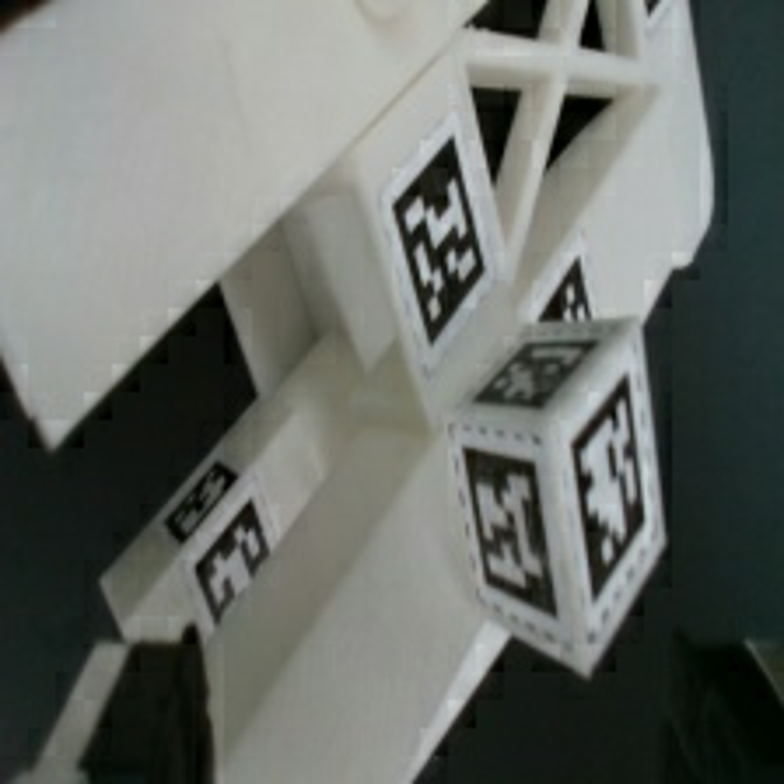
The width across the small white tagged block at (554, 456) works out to 39mm.
